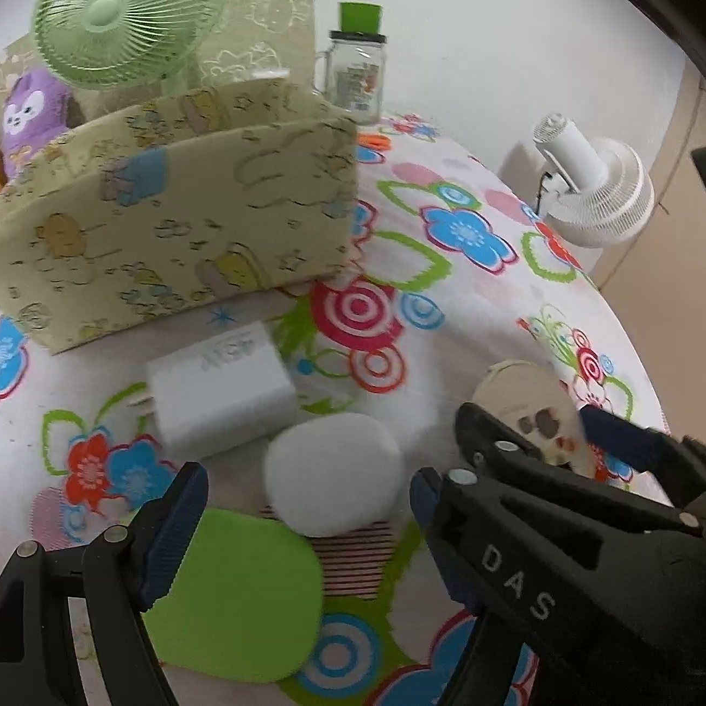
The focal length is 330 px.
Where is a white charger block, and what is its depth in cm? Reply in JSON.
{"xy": [221, 397], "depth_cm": 12.7}
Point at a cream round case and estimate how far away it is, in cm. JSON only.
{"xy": [520, 397], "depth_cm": 12.9}
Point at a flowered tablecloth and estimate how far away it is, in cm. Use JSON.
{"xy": [466, 283], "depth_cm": 19.3}
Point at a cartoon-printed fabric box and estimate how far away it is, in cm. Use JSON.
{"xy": [172, 228], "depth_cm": 12.5}
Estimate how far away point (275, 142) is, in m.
0.105
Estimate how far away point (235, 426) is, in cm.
12.5
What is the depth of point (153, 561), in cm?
6.6
